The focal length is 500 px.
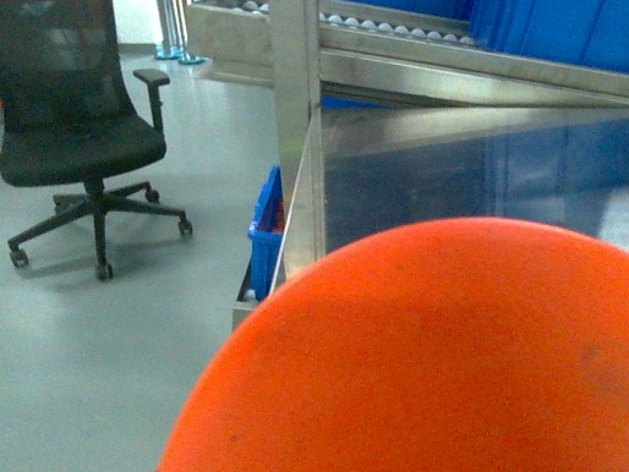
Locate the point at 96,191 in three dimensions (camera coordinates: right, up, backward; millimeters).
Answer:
(-787, 162, -1842)

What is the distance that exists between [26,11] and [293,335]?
2.043 meters

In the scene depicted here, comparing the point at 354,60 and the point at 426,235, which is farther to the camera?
the point at 354,60

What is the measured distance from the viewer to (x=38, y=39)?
5.755 ft

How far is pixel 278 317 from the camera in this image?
7.2 cm

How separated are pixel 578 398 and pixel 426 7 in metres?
1.261

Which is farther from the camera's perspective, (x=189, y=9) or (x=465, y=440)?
(x=189, y=9)

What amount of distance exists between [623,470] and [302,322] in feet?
0.149

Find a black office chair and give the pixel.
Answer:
(75, 97)

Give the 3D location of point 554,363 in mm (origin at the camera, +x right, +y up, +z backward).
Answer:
(33, -18, -65)

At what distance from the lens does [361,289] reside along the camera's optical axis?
72mm

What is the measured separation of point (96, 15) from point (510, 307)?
6.785 ft

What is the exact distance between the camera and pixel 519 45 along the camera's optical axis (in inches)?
29.87

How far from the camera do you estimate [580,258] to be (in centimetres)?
7.2

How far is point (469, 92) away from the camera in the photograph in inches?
28.09

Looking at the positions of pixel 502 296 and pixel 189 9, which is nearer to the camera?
pixel 502 296

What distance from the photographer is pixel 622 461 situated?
0.190 ft

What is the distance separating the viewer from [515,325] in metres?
0.068
